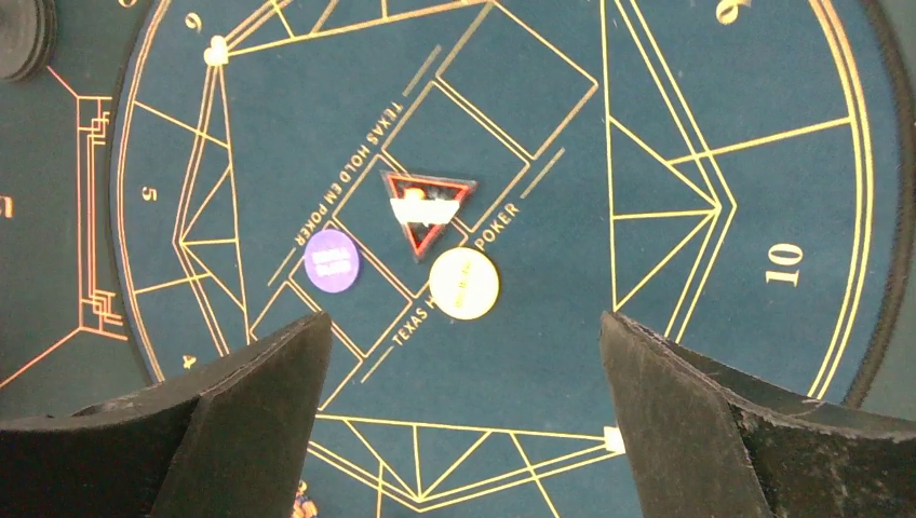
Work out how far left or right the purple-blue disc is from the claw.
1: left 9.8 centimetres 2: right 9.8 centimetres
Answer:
1
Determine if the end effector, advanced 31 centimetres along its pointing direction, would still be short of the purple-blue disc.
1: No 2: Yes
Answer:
1
